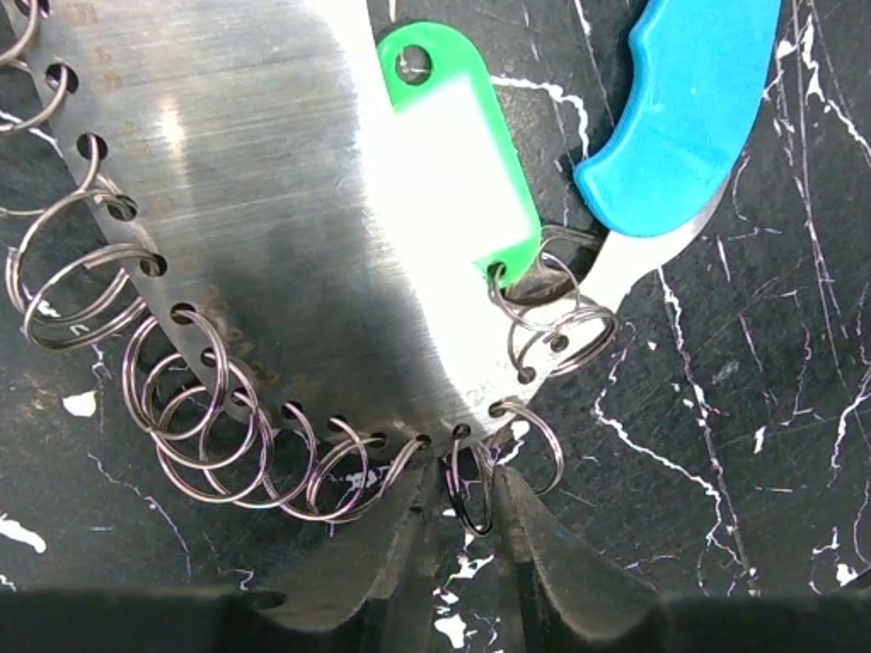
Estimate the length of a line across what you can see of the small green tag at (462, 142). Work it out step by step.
Actual size: about 4.8 cm
Endpoints: (415, 24), (517, 280)
Apparent size = sqrt((517 - 415)^2 + (280 - 24)^2) = 276 px
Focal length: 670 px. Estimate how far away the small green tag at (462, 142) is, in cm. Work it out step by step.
Distance = focal length * actual size / apparent size = 670 * 4.8 / 276 = 11.7 cm
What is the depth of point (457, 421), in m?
0.15
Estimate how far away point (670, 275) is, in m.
0.15
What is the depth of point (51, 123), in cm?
10.0
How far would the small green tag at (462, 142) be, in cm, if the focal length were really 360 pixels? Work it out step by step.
Distance = focal length * actual size / apparent size = 360 * 4.8 / 276 = 6.3 cm
